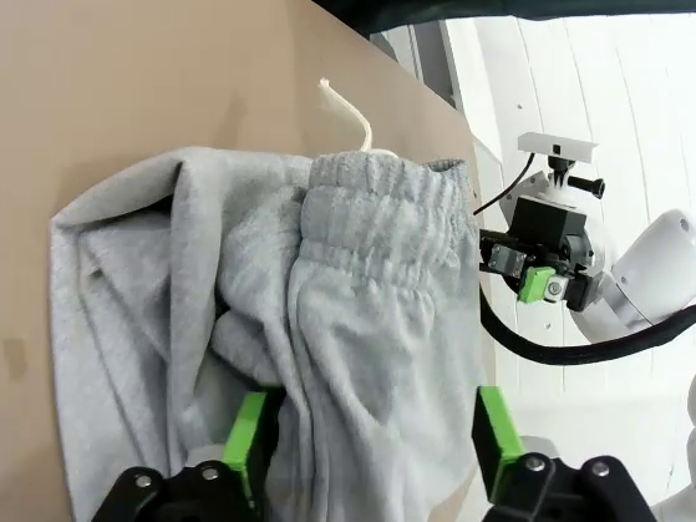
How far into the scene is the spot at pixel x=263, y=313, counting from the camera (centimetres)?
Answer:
11.3cm
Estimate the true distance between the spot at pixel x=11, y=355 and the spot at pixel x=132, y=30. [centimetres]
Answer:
11.9cm
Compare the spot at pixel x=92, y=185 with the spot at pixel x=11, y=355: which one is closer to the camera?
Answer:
The spot at pixel x=11, y=355
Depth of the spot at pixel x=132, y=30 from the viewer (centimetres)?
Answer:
13.7cm
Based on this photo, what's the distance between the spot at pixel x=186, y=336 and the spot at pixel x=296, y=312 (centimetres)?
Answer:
3.3cm
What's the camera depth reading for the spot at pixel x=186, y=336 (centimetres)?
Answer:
11.8cm
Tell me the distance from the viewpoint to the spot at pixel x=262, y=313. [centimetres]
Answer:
11.3cm
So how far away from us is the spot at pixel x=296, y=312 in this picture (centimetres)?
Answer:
11.5cm
